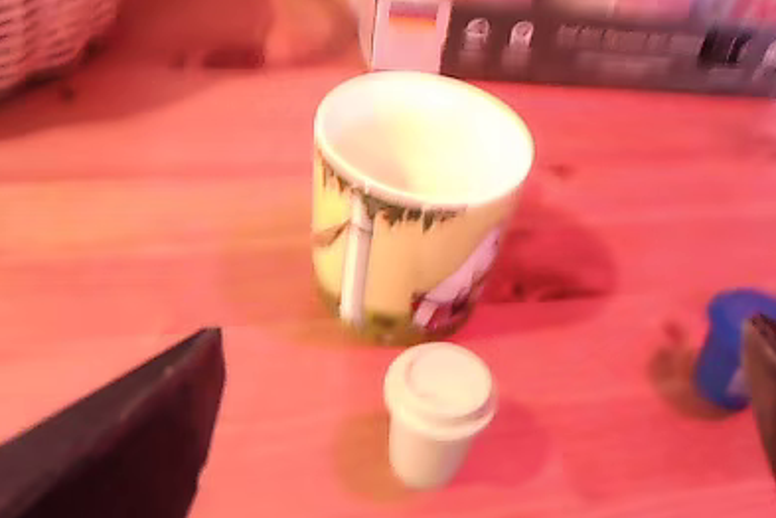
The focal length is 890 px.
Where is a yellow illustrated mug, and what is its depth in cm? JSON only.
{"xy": [421, 155], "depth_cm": 37.7}
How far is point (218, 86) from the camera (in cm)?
47.4
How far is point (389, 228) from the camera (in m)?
0.309
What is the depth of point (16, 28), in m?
0.402
